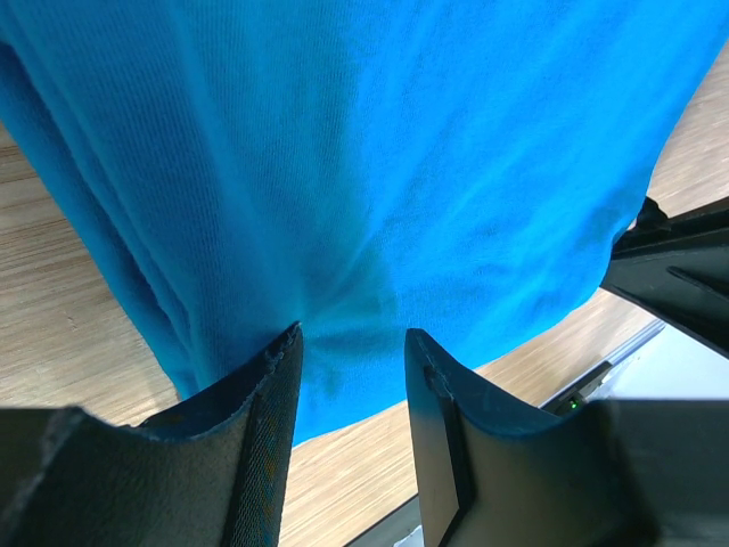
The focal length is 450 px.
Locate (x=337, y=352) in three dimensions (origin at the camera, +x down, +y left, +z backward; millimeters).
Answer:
(26, 9, -151)

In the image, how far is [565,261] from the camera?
7.76 inches

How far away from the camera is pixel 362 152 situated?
0.112m

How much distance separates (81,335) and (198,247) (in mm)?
44

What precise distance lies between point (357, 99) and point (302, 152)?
0.057 feet

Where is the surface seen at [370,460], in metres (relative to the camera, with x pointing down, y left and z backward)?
(0.123, -0.003, -0.298)

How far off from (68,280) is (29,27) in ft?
0.183

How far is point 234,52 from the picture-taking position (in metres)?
0.079

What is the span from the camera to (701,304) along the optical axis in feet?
0.692

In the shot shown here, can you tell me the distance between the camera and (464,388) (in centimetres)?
9.0

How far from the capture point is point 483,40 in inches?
4.48

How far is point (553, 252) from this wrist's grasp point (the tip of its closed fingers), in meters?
0.096

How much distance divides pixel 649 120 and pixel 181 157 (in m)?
0.183

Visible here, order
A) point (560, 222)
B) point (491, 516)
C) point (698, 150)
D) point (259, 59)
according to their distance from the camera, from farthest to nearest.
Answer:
point (698, 150), point (560, 222), point (259, 59), point (491, 516)

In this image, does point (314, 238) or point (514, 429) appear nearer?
point (514, 429)

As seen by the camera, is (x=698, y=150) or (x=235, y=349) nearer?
(x=235, y=349)

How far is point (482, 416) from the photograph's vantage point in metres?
0.072

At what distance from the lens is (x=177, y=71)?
0.243ft

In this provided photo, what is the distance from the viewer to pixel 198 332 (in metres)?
0.106

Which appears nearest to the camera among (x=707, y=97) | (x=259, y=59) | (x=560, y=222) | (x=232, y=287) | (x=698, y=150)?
(x=259, y=59)

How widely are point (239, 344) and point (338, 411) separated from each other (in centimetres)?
6.4

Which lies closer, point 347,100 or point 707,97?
point 347,100

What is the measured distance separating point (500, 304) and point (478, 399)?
0.105 meters

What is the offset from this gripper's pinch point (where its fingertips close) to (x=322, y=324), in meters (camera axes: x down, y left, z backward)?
(-0.003, 0.010, 0.008)

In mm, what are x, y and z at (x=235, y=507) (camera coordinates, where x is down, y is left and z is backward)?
(34, 19, -66)

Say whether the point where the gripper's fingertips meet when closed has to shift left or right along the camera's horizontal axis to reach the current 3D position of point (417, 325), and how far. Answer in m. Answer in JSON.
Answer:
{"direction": "right", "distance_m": 0.022}

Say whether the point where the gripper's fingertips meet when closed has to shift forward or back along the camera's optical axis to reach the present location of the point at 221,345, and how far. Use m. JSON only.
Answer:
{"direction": "back", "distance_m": 0.037}
